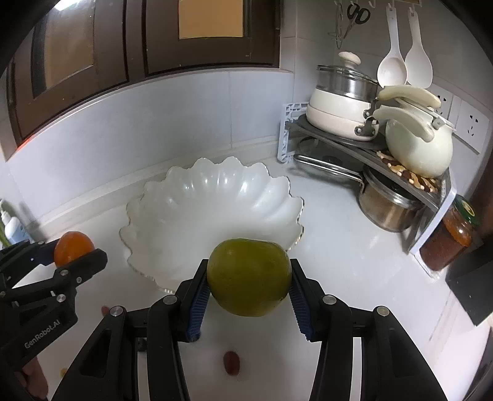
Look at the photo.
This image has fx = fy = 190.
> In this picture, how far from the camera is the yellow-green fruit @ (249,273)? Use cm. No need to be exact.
9cm
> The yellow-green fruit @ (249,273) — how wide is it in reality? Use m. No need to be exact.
0.04m
